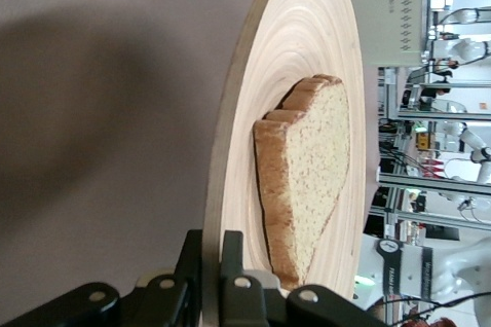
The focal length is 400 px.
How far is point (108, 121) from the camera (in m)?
0.276
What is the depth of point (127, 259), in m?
0.299
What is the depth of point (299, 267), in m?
0.237
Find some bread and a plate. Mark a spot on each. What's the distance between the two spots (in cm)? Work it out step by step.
Bread: pixel (313, 154), depth ≈ 25.6 cm
Plate: pixel (296, 43), depth ≈ 25.3 cm
Difference across the image ≈ 7.2 cm
Depth difference = 25.6 - 25.3 = 0.3 cm
Straight-line distance = sqrt(difference across the image^2 + depth difference^2) = sqrt(7.2^2 + 0.3^2) = 7.2 cm
